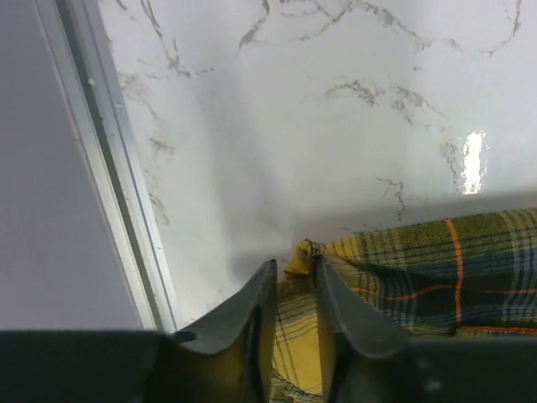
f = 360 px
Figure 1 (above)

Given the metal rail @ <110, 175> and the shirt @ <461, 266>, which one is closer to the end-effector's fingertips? shirt
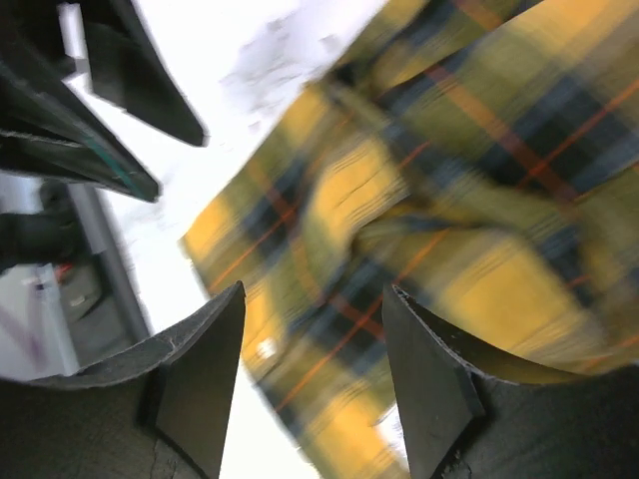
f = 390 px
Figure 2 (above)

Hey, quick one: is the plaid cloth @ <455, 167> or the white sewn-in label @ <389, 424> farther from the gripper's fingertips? white sewn-in label
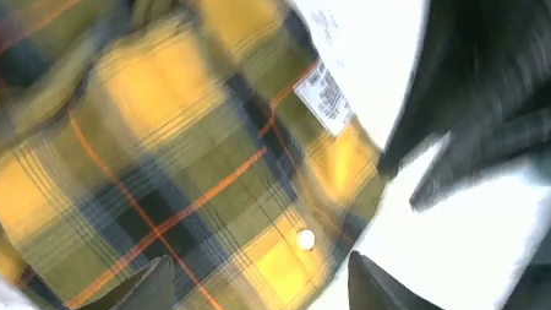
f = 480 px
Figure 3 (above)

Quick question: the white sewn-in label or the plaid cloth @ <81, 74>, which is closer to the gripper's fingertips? plaid cloth
